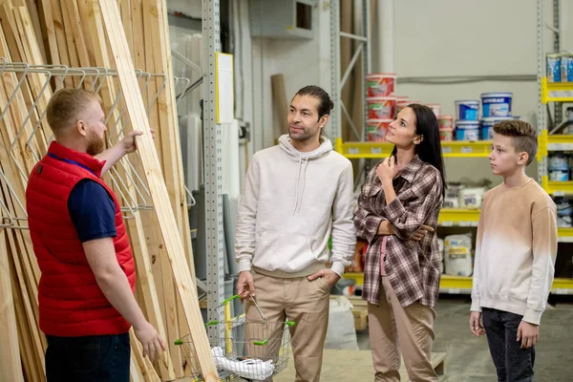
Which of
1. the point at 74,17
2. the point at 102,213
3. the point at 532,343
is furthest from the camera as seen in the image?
the point at 74,17

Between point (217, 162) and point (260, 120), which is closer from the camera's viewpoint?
point (217, 162)

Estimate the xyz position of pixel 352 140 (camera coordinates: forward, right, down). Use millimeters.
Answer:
(8281, 652, -492)

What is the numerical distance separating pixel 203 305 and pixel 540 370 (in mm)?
2084

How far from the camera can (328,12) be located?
7898 mm

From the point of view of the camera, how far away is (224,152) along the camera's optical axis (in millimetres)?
5180

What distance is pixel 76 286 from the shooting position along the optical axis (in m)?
2.38

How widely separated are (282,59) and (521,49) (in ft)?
7.43

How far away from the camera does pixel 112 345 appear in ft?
8.00

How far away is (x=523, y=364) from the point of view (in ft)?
10.2

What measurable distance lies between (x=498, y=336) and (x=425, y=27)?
550cm

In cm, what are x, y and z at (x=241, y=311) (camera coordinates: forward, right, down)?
(468, -25, 67)

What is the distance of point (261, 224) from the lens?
3436 millimetres

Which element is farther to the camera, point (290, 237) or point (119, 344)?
point (290, 237)

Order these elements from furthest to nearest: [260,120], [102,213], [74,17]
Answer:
[260,120] → [74,17] → [102,213]

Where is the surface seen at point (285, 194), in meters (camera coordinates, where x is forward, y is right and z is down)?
(3.42, -0.01, 0.01)

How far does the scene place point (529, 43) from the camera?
7.92 m

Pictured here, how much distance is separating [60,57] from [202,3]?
66 centimetres

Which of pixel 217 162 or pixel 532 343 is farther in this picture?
pixel 217 162

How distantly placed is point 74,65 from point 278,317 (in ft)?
4.61

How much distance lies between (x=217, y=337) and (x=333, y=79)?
393cm

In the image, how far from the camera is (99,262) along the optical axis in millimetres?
2299

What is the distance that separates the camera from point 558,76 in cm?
692
